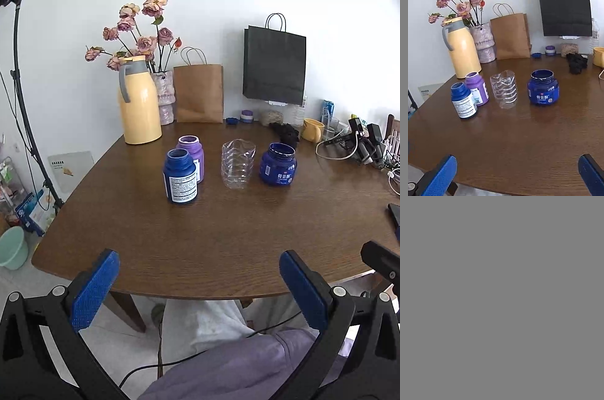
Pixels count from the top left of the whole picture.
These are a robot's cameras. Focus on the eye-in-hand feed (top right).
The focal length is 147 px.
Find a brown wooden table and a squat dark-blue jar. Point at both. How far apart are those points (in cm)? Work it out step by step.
Brown wooden table: at (544, 141), depth: about 30.6 cm
Squat dark-blue jar: at (543, 89), depth: about 36.9 cm
Difference across the image: about 12.2 cm
Depth difference = 36.9 - 30.6 = 6.3 cm
Distance = sqrt(difference across the image^2 + depth difference^2) = sqrt(12.2^2 + 6.3^2) = 13.7 cm
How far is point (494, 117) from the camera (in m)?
0.40
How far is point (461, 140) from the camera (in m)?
0.34
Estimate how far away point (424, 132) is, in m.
0.39
